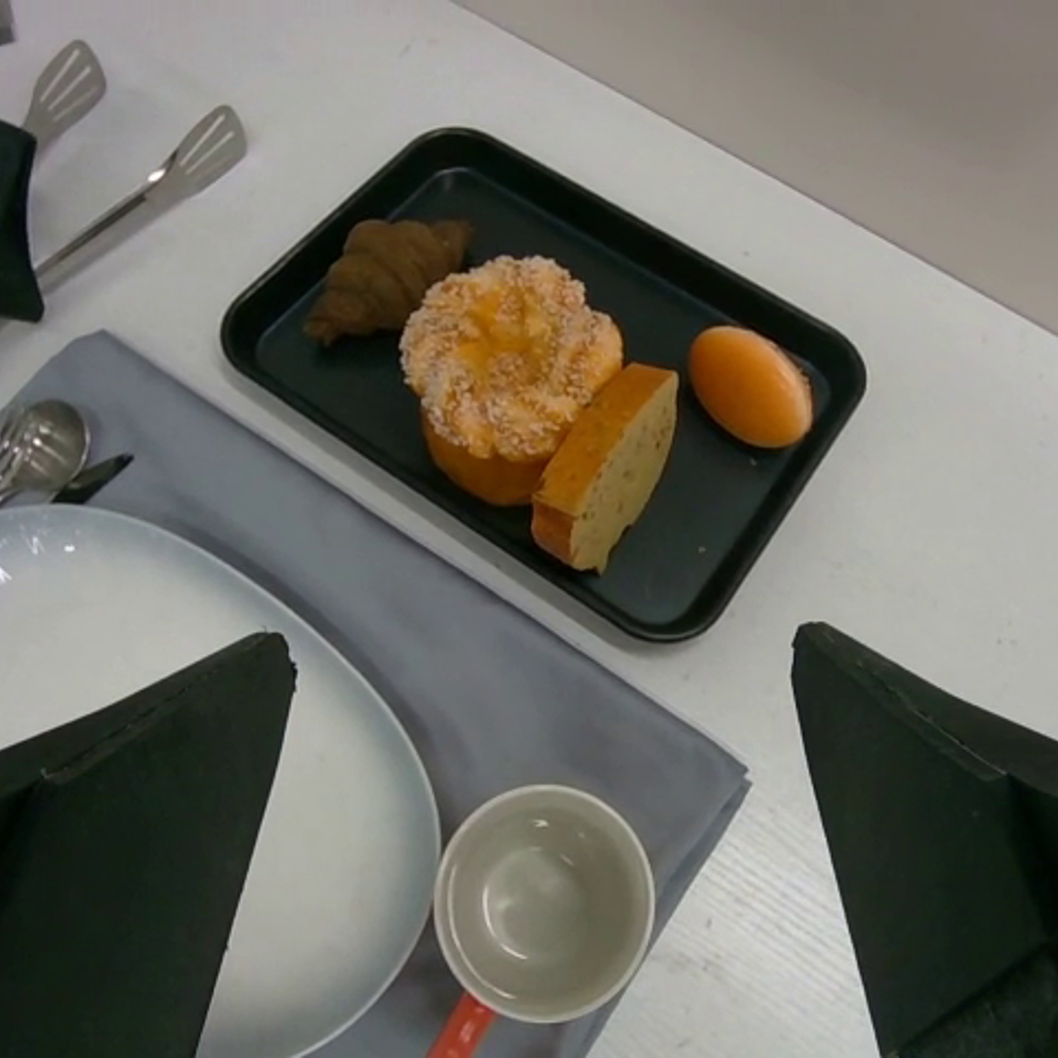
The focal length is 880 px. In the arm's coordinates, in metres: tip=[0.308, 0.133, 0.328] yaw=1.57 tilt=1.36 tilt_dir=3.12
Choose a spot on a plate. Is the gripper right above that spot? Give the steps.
Plate: pixel (34, 616)
Going straight down, the gripper lands at: (516, 848)
Error right in the image ≈ -0.249 m
Error up in the image ≈ 0.119 m
Image right, in the arm's axes = (cos(yaw), sin(yaw)) = (cos(1.57), sin(1.57)) = (0.001, 1.000)
Image up, in the arm's axes = (-sin(yaw), cos(yaw)) = (-1.000, 0.001)
Move = error right * image right + error up * image up = -0.249 * (0.001, 1.000) + 0.119 * (-1.000, 0.001) = (-0.119, -0.249) m
New position = tip + move = (0.308, 0.133) + (-0.119, -0.249) = (0.189, -0.116) m
Distance to move = sqrt((-0.119)^2 + (-0.249)^2) = 0.276 m
Lined up (within 0.02 m)? 0.276 >= 0.02, so no
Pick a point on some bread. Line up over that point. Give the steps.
Bread: pixel (602, 472)
Going straight down, the gripper lands at: (516, 848)
Error right in the image ≈ 0.037 m
Error up in the image ≈ 0.166 m
Image right, in the arm's axes = (cos(yaw), sin(yaw)) = (cos(1.57), sin(1.57)) = (0.001, 1.000)
Image up, in the arm's axes = (-sin(yaw), cos(yaw)) = (-1.000, 0.001)
Move = error right * image right + error up * image up = 0.037 * (0.001, 1.000) + 0.166 * (-1.000, 0.001) = (-0.166, 0.037) m
New position = tip + move = (0.308, 0.133) + (-0.166, 0.037) = (0.142, 0.170) m
Distance to move = sqrt((-0.166)^2 + 0.037^2) = 0.170 m
Lined up already (within 0.02 m)? 0.170 >= 0.02, so no
